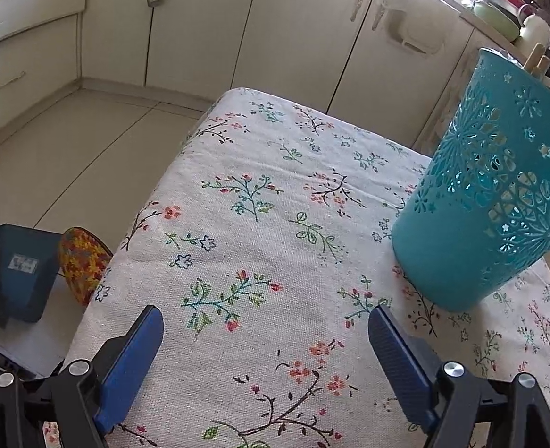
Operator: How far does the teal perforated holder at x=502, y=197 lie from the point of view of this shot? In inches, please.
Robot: 4.7 inches
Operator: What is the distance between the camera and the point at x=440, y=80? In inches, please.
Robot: 32.3 inches
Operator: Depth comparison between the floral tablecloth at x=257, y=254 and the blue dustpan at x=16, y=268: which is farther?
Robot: the blue dustpan
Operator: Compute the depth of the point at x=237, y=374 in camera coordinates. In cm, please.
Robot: 11.7 centimeters
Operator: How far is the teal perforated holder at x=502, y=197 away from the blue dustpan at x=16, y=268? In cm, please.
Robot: 76.5 centimeters
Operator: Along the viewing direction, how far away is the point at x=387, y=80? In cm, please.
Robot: 87.6 centimeters
